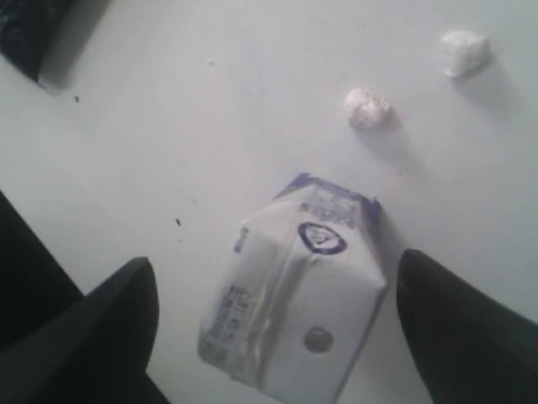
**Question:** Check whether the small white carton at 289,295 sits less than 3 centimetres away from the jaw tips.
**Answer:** yes

